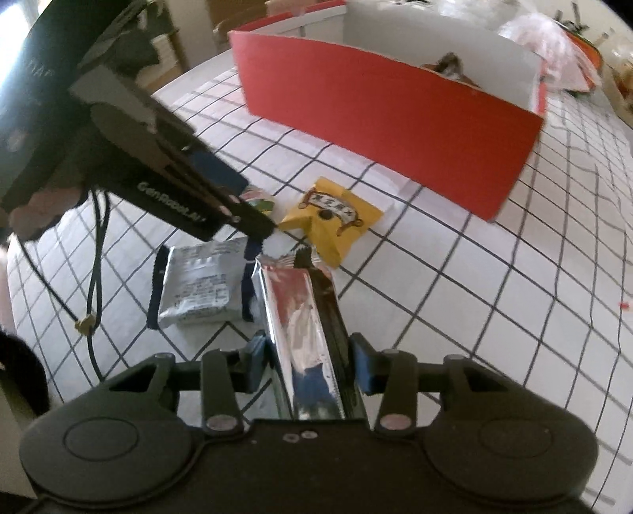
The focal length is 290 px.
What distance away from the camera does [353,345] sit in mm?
116

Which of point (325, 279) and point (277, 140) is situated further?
point (277, 140)

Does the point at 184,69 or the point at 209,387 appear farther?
the point at 184,69

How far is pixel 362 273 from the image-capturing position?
0.647 ft

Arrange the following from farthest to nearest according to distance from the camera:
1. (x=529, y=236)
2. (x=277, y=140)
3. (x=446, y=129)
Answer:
(x=277, y=140) > (x=529, y=236) > (x=446, y=129)

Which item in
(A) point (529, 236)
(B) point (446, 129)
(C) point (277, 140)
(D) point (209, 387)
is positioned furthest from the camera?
(C) point (277, 140)

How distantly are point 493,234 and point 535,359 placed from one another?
0.104 m

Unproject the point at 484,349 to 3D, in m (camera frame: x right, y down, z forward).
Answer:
(0.113, 0.052, 0.164)

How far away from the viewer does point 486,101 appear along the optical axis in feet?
0.426

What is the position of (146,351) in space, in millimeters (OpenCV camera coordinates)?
(-116, 58, 180)

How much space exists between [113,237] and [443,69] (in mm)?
334

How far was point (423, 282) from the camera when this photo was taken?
0.190 metres

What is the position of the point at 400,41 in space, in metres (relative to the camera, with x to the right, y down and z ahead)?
(0.119, -0.303, 0.292)

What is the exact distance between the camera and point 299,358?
115 mm

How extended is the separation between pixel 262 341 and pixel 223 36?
0.849 meters

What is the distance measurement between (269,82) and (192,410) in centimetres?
28.0

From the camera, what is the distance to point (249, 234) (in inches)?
6.76

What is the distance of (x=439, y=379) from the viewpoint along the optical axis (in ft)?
0.264

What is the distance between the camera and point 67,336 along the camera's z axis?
18.5cm

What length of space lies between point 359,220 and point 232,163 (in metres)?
0.142

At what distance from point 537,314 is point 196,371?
0.221m

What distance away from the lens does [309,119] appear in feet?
0.827

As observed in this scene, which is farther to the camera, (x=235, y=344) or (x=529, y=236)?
(x=529, y=236)
